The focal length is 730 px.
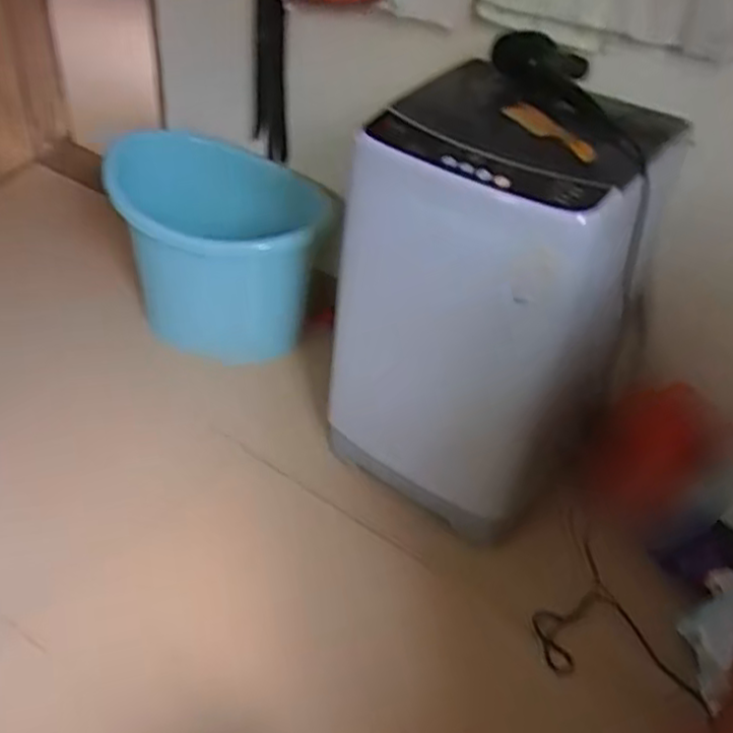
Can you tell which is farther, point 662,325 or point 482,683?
point 662,325

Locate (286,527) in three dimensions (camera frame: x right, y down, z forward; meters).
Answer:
(-0.192, 0.387, 1.767)

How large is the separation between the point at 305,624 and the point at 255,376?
67.5 centimetres

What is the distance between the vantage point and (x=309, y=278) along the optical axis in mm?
2263

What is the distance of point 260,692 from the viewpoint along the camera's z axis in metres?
1.555

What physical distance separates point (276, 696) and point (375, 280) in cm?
89.3

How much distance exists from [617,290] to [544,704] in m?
0.755

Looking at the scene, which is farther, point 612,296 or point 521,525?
point 521,525

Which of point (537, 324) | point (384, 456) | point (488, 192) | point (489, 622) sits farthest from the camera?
point (384, 456)

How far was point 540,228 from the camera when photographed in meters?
1.156

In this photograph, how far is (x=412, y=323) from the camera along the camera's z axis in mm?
1476

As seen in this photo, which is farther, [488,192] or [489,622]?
[489,622]

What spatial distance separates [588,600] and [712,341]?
2.050ft

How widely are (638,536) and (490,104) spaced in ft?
3.160

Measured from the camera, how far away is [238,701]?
5.084 feet

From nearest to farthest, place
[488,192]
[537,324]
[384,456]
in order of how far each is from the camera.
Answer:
[488,192] < [537,324] < [384,456]

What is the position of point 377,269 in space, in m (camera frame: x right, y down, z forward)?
(0.022, -0.197, 1.490)

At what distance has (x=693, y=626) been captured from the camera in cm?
137.7

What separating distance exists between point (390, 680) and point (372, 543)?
292 millimetres

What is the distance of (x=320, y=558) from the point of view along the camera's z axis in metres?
1.696

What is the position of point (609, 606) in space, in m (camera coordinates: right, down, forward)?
(0.462, 0.456, 1.396)

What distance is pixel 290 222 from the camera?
1851 mm

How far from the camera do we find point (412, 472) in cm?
158.7
